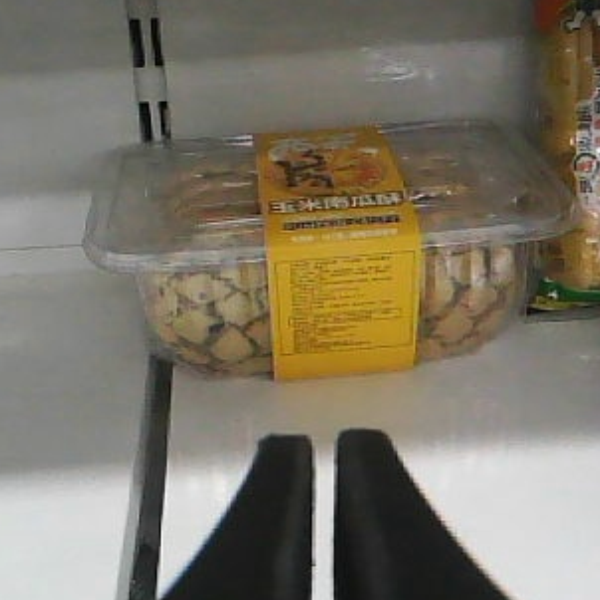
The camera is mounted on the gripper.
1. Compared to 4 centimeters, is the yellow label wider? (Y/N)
Y
